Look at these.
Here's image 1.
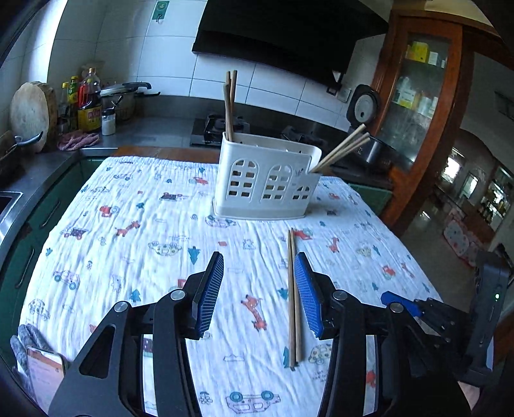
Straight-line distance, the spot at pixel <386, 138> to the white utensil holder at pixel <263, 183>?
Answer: approximately 1.259 m
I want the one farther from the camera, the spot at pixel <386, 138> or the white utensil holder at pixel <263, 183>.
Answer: the spot at pixel <386, 138>
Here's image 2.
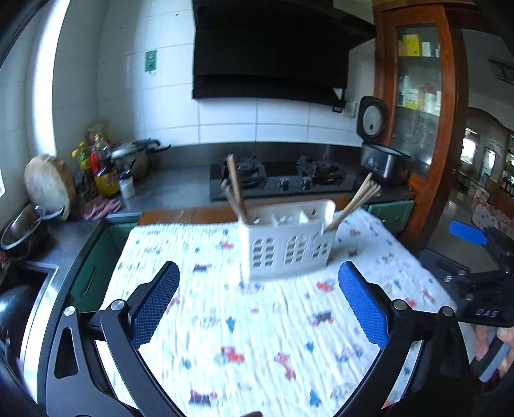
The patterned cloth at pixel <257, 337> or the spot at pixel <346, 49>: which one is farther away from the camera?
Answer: the spot at pixel <346, 49>
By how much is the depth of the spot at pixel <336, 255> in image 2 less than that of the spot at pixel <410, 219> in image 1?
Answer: 0.597 m
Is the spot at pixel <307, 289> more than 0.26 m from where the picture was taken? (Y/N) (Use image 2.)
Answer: Y
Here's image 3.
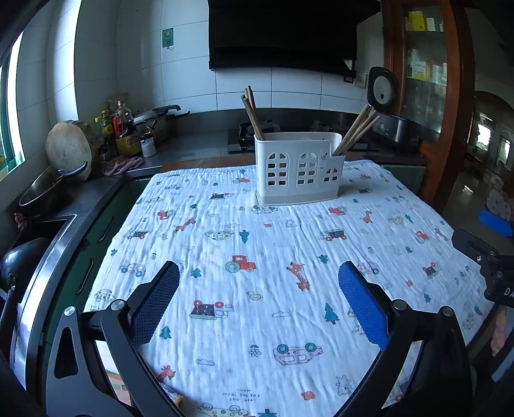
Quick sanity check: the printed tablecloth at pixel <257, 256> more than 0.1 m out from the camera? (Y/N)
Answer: Y
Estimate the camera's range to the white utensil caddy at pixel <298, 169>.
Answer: approximately 0.383 m
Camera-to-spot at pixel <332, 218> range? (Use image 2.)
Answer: approximately 0.394 m
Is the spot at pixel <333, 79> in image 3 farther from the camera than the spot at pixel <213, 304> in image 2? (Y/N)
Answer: Y
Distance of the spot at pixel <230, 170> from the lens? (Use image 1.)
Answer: approximately 0.311 m
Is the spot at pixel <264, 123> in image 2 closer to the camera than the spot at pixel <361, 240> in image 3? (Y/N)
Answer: N
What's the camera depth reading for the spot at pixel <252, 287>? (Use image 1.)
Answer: approximately 0.254 m
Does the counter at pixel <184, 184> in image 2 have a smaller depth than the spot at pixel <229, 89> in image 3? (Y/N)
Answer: Y
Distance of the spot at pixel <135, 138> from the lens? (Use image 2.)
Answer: approximately 0.944 m
